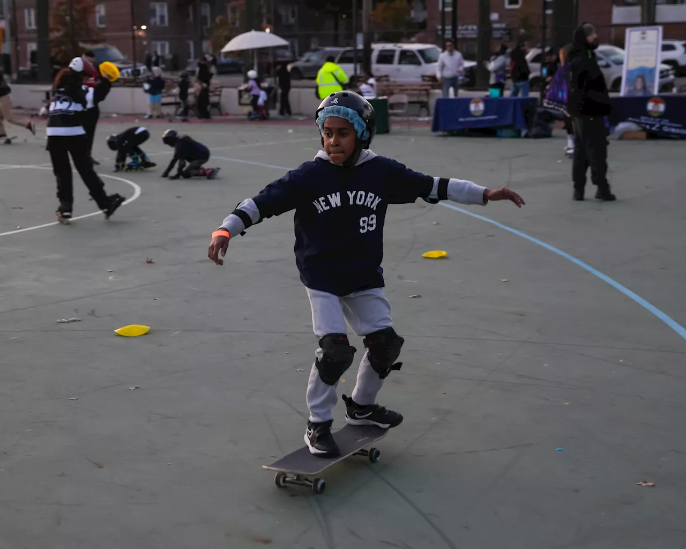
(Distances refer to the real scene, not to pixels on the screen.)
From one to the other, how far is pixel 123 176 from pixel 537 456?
492 inches

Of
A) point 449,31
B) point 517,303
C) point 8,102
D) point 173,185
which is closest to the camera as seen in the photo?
point 517,303

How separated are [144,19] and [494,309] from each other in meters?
29.9

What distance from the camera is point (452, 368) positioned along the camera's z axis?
229 inches

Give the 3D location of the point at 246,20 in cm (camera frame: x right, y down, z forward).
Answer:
(-329, -868, 3200)

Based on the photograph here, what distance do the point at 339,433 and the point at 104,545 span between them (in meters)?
1.31

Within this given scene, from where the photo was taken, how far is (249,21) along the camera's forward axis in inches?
1249

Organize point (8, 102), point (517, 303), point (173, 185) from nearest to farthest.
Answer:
point (517, 303) → point (173, 185) → point (8, 102)

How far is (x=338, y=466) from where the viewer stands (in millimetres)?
4453

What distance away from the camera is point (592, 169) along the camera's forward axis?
40.1 ft

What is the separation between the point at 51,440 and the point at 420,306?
11.0 ft

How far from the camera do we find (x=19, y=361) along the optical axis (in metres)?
6.02

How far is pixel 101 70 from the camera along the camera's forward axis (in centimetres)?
1253

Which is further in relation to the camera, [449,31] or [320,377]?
[449,31]

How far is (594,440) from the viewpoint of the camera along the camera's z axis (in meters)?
4.66

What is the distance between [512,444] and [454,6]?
2644cm

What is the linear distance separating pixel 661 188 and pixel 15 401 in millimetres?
10279

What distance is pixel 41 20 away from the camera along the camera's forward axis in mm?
36125

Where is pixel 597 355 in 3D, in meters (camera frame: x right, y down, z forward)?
(1.64, 0.52, 6.05)

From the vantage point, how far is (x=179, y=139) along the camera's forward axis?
15.2m

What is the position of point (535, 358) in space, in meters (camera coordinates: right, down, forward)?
(1.24, 0.54, 6.00)

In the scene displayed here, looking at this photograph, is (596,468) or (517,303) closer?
(596,468)

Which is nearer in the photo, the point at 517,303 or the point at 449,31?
the point at 517,303
